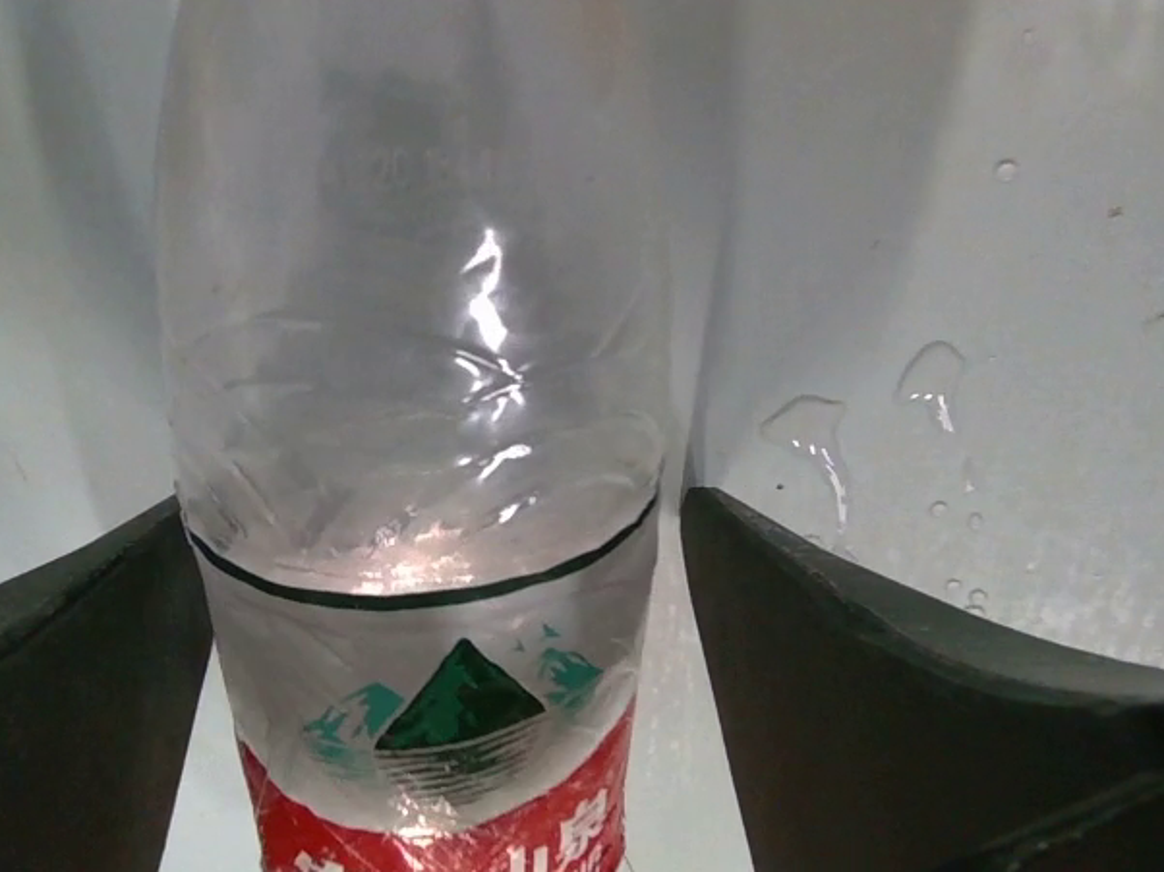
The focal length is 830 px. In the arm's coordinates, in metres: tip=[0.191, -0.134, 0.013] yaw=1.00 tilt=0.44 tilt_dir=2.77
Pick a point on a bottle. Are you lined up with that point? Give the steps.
Bottle: pixel (412, 254)
Going straight down, the gripper lands at: (448, 508)
Offset right in the image ≈ -0.003 m
Offset up in the image ≈ 0.048 m
Image right, in the arm's axes = (cos(yaw), sin(yaw)) = (cos(1.00), sin(1.00)) = (0.540, 0.841)
Image up, in the arm's axes = (-sin(yaw), cos(yaw)) = (-0.841, 0.540)
Move = offset right × image right + offset up × image up = -0.003 × (0.540, 0.841) + 0.048 × (-0.841, 0.540) = (-0.042, 0.023) m
New position = tip + move = (0.191, -0.134) + (-0.042, 0.023) = (0.149, -0.111) m
Distance to move = √((-0.042)² + 0.023²) = 0.048 m
Lined up (within 0.02 m)? 0.048 ≥ 0.02, so no
